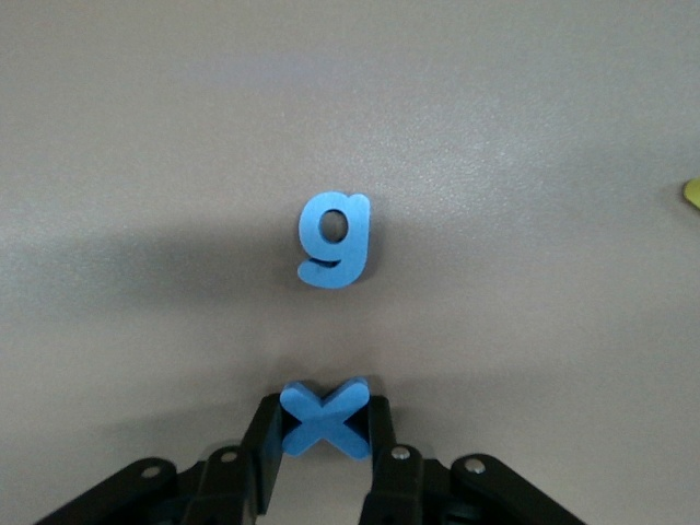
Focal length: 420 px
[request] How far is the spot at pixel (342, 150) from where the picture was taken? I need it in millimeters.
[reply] Close to 144 mm.
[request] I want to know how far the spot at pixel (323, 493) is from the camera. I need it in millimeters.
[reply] Roughly 157 mm.
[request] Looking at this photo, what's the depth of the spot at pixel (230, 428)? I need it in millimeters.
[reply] 155 mm, roughly.
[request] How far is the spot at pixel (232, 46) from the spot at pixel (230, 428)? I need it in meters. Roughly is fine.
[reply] Around 0.13 m.
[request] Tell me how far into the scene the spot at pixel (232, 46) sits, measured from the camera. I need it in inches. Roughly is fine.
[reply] Looks like 6 in.
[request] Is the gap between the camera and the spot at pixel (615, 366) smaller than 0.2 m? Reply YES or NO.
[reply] YES
